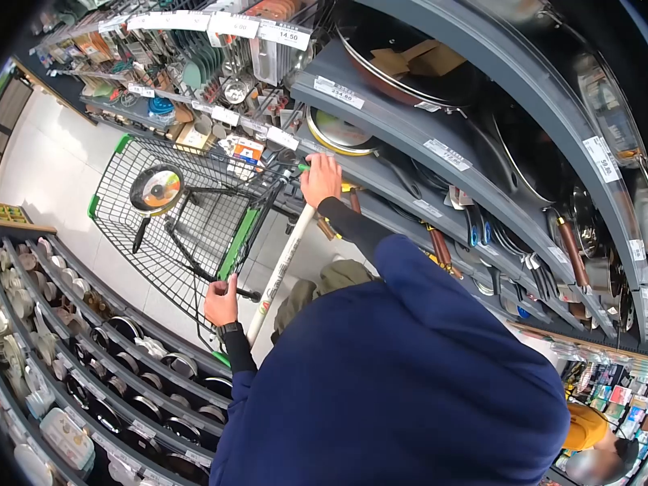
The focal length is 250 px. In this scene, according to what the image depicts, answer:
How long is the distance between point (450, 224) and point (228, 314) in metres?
0.71

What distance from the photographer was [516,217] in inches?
18.40

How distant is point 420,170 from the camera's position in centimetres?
70.8

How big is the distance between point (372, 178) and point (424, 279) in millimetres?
476

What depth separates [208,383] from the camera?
1235mm

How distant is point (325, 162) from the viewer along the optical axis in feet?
1.82

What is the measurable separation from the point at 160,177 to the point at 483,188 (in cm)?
126.1

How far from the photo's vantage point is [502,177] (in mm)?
358

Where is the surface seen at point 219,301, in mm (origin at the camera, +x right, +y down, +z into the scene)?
(-248, 134, 541)

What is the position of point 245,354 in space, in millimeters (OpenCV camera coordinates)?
(-183, 250, 510)

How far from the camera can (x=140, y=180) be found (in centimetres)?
96.0

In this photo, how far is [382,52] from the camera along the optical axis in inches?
15.64

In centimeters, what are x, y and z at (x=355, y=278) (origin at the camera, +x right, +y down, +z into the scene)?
(8.6, 9.9, 68.5)

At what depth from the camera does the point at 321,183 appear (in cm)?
54.1

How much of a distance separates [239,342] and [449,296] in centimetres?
45.7

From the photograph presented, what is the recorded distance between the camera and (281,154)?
3.886 ft

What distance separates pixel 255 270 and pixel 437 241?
1.09m
